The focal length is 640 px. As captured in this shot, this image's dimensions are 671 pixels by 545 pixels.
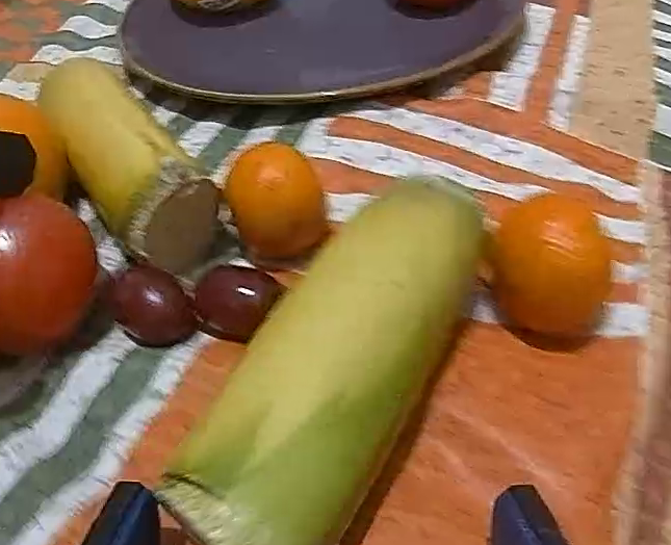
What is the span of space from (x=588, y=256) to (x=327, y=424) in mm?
78

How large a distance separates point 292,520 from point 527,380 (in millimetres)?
74

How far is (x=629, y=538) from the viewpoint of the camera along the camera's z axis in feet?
0.433

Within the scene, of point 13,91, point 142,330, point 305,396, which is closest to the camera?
point 305,396

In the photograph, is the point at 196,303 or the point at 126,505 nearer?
the point at 126,505

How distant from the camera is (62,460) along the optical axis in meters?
0.139

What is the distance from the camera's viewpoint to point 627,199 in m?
0.212

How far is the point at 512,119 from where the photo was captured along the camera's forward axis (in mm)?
231

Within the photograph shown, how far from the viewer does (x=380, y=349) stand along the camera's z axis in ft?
0.435

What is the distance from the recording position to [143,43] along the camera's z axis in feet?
0.915

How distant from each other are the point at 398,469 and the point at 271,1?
0.834ft

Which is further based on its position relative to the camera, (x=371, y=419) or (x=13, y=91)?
(x=13, y=91)

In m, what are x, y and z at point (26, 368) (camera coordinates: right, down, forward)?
(-0.087, 0.026, 0.166)

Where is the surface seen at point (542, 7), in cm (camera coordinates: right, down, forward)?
(10.4, -13.5, 29.4)

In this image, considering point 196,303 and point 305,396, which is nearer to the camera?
point 305,396

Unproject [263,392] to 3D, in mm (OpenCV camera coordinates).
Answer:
(-14, 23, 124)

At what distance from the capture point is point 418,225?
15.2 cm

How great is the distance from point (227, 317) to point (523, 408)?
0.080 m

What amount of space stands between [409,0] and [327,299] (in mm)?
207

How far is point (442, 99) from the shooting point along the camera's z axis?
237 mm

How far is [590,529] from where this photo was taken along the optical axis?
0.128 m

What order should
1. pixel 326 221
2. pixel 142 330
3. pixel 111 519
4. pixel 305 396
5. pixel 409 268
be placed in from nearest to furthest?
1. pixel 111 519
2. pixel 305 396
3. pixel 409 268
4. pixel 142 330
5. pixel 326 221
